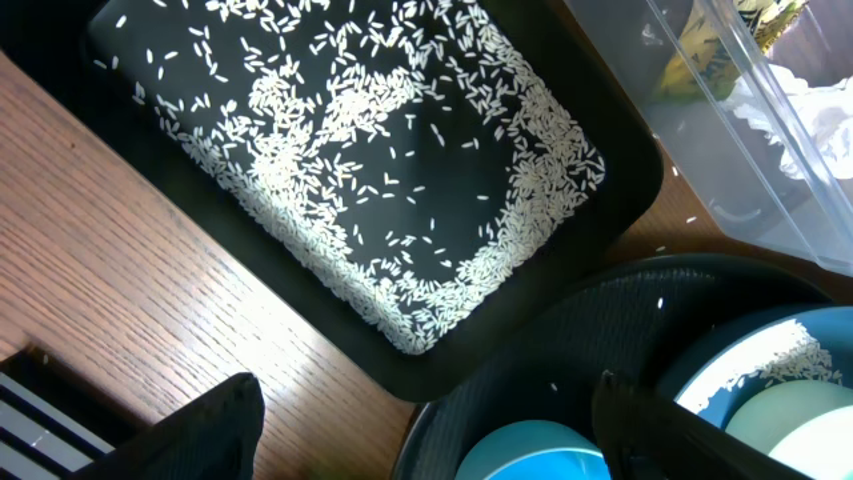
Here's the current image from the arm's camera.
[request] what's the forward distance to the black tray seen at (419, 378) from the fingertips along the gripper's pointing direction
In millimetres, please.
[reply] around 114 mm
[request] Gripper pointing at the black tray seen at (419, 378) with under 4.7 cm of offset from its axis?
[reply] no
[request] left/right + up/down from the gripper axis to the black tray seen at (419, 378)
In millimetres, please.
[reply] left 6 mm, then down 105 mm
